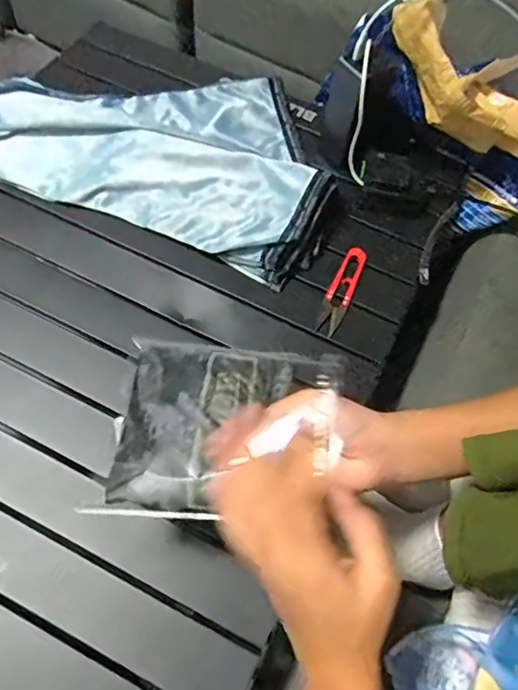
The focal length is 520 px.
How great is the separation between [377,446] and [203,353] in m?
0.145

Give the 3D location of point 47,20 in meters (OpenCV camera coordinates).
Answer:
(-0.540, -0.830, 1.320)

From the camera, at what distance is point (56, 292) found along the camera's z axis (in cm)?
55.7

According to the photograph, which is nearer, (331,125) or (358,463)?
(358,463)

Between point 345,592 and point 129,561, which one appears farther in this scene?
point 129,561

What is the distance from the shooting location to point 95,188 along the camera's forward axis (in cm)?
60.4

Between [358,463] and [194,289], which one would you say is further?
[194,289]

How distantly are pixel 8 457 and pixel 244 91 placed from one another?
56.4 centimetres

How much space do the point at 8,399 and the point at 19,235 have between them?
20.3 cm

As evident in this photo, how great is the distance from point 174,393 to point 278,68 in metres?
0.942

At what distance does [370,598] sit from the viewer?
26.6 cm

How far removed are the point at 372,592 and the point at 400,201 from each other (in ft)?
1.605

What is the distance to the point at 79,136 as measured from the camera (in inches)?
25.20

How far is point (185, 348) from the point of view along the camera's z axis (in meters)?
0.409

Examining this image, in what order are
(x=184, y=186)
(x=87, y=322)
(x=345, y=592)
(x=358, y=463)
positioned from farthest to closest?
(x=184, y=186), (x=87, y=322), (x=358, y=463), (x=345, y=592)

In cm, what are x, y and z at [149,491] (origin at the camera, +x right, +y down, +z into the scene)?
(-7.5, 10.0, 35.4)

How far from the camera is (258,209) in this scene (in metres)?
0.586

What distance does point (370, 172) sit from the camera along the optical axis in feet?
2.078

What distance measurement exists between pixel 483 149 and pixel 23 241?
561 millimetres

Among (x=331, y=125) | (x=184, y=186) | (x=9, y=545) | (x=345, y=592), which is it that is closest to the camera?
(x=345, y=592)

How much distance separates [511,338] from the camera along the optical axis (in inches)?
24.50

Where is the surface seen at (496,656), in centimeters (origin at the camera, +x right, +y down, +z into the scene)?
(18.9, 24.8, 41.0)

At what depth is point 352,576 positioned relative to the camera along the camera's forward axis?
0.895ft
